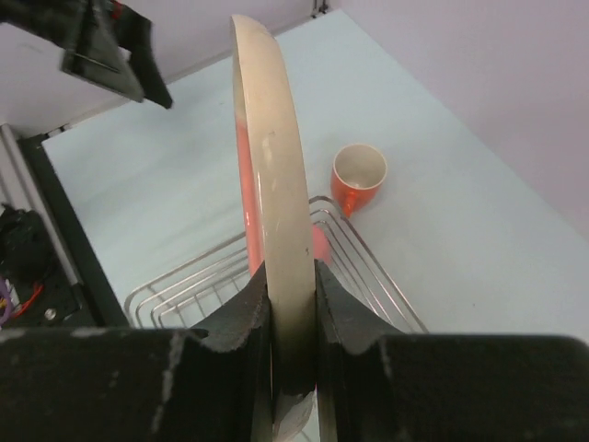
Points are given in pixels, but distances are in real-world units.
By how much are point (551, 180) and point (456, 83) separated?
0.797 ft

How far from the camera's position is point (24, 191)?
623 millimetres

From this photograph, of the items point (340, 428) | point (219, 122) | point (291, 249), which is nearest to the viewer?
point (340, 428)

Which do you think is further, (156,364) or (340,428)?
(340,428)

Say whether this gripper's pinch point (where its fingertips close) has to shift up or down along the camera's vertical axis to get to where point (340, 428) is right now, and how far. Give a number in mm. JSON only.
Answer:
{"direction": "down", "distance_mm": 18}

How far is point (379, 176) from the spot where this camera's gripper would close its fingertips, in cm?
43.9

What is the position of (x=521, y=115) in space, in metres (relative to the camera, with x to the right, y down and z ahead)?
(0.371, -0.180, 0.593)

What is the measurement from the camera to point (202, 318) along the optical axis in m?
0.545

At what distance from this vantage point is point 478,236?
60.9 centimetres

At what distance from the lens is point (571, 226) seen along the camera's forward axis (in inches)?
24.31

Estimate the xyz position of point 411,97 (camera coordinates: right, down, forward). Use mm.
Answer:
(231, -258, 732)

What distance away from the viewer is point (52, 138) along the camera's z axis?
0.677 m

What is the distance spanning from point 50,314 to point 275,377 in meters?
0.568

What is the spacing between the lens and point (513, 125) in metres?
0.616

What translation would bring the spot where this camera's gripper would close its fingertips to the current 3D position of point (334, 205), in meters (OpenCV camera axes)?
(0.060, -0.046, 0.440)

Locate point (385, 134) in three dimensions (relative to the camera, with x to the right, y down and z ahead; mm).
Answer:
(167, -171, 693)

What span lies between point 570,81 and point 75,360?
65.9 centimetres

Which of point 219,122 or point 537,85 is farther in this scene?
point 219,122

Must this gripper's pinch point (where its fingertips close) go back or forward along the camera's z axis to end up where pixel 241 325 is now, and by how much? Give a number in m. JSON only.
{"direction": "back", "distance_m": 0.070}

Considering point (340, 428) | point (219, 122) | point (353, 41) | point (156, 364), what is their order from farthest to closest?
point (353, 41), point (219, 122), point (340, 428), point (156, 364)

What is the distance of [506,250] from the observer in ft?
1.965

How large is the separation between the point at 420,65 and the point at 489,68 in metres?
0.157

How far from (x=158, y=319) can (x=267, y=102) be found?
0.510 m

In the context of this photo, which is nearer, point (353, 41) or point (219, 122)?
point (219, 122)

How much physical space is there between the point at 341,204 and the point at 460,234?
21.2 centimetres

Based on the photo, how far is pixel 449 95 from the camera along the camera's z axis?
0.701m

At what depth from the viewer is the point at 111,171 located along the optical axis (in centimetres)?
65.0
